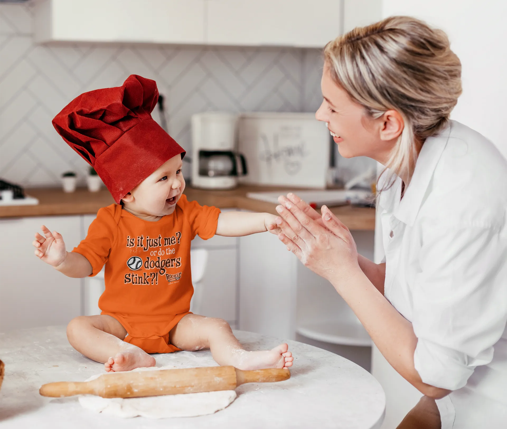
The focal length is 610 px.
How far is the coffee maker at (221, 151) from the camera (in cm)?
277.9
